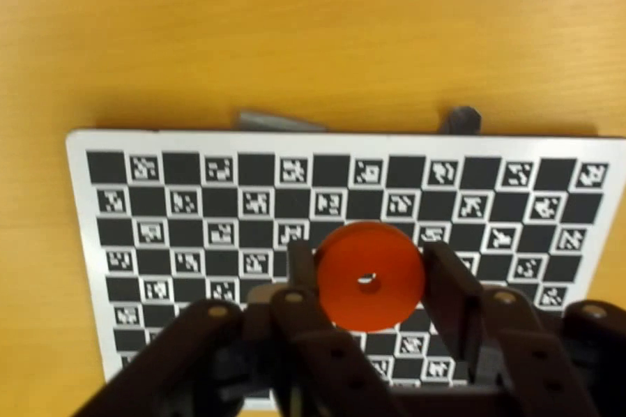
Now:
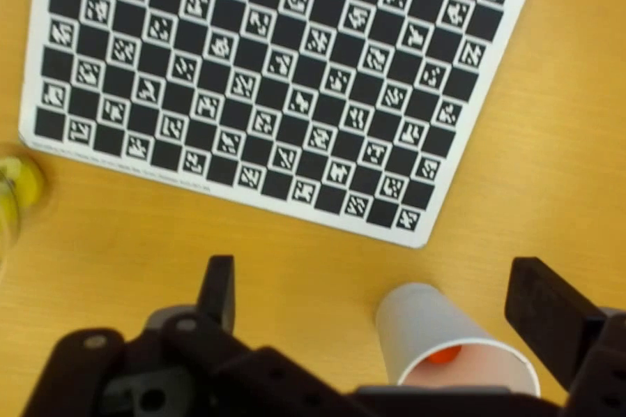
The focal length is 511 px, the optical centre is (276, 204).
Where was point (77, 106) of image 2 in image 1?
[153, 321]
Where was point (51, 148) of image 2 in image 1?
hidden
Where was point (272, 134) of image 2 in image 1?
hidden
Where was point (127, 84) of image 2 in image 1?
[200, 292]
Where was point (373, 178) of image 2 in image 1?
hidden
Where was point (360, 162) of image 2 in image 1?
hidden
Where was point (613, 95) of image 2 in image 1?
out of view
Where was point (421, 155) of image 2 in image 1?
hidden
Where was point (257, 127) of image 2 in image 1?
hidden
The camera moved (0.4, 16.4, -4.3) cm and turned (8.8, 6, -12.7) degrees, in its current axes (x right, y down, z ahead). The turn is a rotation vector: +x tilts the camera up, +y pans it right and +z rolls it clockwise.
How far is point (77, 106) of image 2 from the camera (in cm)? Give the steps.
Match in image 1: (153, 321)
Lens distortion: small
Corrected for the turn = (153, 321) rotated by (-8.8, -6, 12.7) degrees = (54, 373)
Shift in y = 373 - 106 = 267 px
Pixels from centre = 373 - 204 = 169 px
Depth = (focal length * move down - pixels from centre * move ahead) / shift = (511 * 16.4 - 169 * (-4.3)) / 267 = (8380.4 - (-726.7)) / 267 = 9107.1 / 267 = 34.1 cm
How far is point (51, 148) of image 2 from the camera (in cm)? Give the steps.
Match in image 1: hidden, so can't triangulate
Depth by eye ~ 35.4 cm
